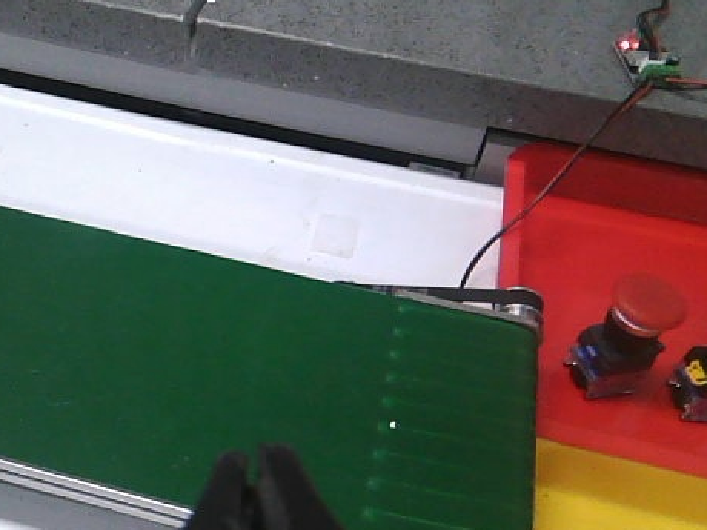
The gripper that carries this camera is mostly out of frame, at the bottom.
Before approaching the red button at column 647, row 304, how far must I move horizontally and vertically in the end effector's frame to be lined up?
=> 209 millimeters to the right and 71 millimeters down
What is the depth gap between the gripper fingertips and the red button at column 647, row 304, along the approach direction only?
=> 273 millimeters
